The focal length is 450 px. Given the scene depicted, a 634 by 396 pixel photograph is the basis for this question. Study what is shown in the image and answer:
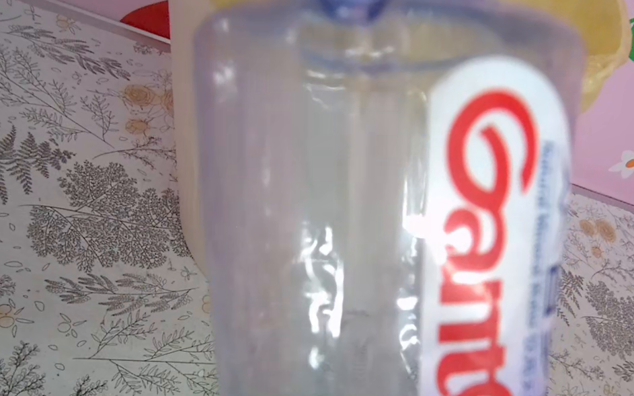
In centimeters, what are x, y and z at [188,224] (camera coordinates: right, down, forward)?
(-10.8, 2.5, 41.1)

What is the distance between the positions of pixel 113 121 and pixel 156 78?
74 mm

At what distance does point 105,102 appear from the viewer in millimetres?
505

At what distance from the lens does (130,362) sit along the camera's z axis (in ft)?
1.210

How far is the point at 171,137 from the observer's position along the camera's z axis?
1.651 feet

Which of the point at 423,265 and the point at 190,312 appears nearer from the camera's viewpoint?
the point at 423,265

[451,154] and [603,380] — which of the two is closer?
[451,154]

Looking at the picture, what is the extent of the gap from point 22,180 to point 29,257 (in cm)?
7.1

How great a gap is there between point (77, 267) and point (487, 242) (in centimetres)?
41.2

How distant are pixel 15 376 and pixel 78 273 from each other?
8.4 centimetres

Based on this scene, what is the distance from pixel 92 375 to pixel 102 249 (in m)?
0.104

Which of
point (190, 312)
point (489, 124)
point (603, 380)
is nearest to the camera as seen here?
point (489, 124)

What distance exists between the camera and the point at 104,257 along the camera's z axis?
1.356 ft

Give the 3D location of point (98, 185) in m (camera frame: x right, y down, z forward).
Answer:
(-0.194, -0.006, 0.450)

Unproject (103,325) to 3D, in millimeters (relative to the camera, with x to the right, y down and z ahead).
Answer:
(-169, 98, 381)

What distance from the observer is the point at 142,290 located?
15.93 inches

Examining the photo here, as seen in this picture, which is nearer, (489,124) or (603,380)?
(489,124)

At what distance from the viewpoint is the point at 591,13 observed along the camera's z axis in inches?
11.30

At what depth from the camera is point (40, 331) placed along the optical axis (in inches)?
14.43

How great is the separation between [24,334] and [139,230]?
116 millimetres

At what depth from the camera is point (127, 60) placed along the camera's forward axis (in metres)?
0.543

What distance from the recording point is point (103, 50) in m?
0.542

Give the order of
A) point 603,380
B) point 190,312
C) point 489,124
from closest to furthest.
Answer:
point 489,124 < point 190,312 < point 603,380
